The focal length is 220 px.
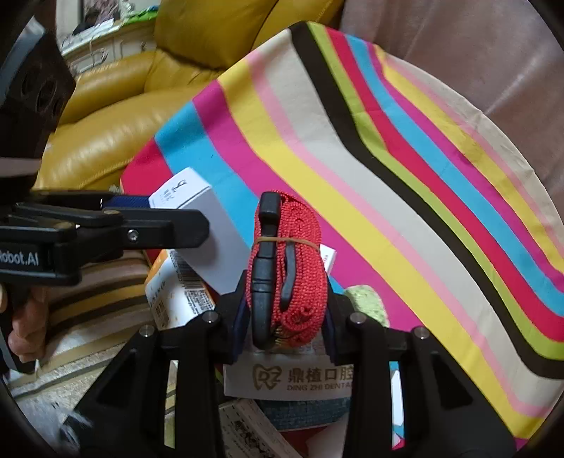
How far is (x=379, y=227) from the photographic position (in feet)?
0.81

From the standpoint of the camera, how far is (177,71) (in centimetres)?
49.1

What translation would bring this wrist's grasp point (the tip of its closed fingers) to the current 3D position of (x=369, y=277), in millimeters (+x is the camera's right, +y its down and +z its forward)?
(86, 22, 79)

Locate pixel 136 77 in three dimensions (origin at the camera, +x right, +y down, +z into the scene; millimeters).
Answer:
(-585, -570, 564)

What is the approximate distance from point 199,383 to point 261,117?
304 millimetres

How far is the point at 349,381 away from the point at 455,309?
8.00 inches

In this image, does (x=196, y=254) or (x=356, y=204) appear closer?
(x=196, y=254)

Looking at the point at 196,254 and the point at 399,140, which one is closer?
the point at 196,254

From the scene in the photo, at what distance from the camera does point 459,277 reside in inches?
8.90

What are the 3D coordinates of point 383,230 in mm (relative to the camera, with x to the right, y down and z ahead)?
(121, 11, 248)

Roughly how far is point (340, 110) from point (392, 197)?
6.57 inches

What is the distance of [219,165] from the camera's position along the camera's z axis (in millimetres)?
258

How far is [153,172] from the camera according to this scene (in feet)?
0.77

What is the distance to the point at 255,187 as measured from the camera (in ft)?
0.82

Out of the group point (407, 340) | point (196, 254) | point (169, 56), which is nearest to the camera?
point (407, 340)

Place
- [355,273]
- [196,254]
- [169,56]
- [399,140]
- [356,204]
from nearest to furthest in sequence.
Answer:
1. [196,254]
2. [355,273]
3. [356,204]
4. [399,140]
5. [169,56]

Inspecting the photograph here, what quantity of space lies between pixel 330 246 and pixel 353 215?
57mm

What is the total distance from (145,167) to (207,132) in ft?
0.31

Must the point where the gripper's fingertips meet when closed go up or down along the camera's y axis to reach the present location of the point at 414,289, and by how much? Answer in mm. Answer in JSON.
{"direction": "down", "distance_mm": 42}

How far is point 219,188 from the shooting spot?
0.793 ft

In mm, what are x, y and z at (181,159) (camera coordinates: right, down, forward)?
(-133, -79, 248)

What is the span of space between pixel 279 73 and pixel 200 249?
28.0cm

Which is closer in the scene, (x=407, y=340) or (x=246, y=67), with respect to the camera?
(x=407, y=340)

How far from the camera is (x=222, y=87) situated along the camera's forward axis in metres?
0.24

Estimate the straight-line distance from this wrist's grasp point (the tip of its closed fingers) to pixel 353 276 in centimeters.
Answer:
10.5

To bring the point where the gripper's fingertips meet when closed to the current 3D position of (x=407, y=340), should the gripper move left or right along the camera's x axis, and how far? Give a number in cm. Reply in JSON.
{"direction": "right", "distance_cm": 4.8}

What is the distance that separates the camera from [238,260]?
0.13m
